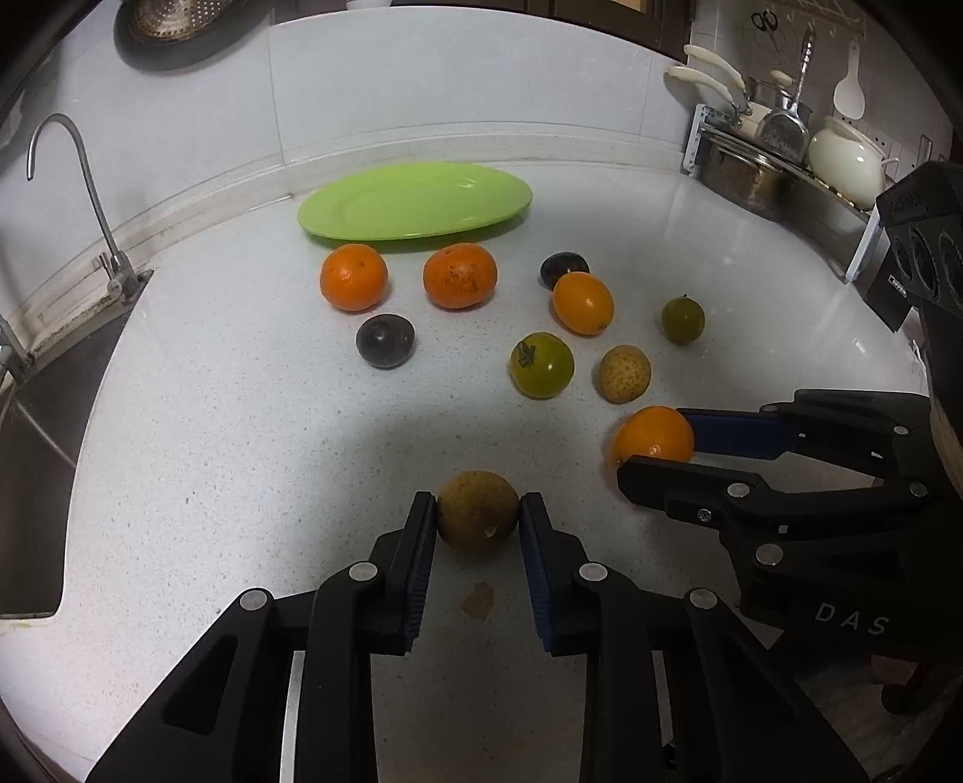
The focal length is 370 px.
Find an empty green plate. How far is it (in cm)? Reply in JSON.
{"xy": [416, 202], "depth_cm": 30.6}
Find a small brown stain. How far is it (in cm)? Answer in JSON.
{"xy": [479, 599], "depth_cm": 11.2}
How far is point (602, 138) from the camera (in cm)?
46.0
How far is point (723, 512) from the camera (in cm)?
8.4
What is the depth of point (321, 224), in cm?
25.3
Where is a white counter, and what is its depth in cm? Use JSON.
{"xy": [211, 421], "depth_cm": 15.2}
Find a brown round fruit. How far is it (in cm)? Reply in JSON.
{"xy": [477, 509], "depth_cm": 10.9}
